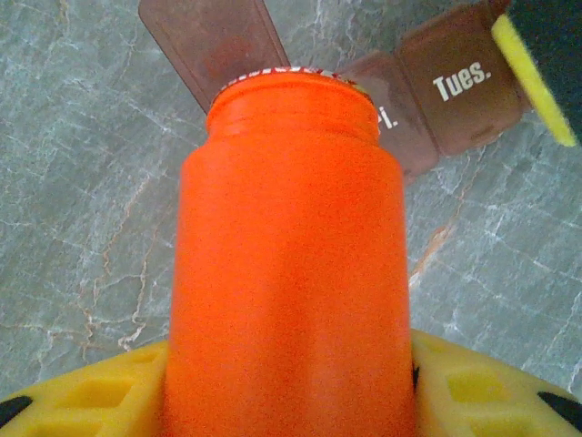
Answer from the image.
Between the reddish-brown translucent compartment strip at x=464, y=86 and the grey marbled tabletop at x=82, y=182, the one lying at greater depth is the grey marbled tabletop.
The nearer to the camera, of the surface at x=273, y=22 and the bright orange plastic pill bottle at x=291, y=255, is the bright orange plastic pill bottle at x=291, y=255.
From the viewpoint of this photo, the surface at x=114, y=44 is 12.4 cm away.
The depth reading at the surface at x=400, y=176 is 7.8 cm.
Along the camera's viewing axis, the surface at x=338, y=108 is 7.4 cm out.
